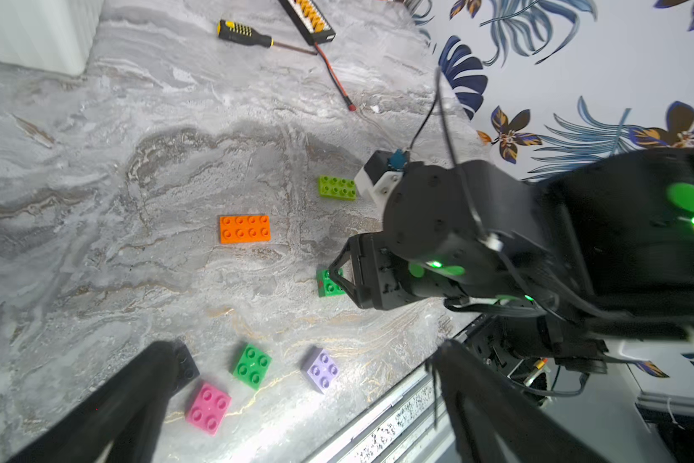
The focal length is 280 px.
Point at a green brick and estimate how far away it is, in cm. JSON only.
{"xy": [250, 371], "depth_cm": 29.9}
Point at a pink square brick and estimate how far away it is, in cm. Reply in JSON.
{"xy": [205, 416], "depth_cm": 27.0}
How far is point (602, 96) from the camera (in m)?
0.566
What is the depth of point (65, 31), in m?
0.300
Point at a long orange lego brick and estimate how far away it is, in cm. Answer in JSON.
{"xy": [241, 228], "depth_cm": 36.0}
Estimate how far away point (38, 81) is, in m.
0.333
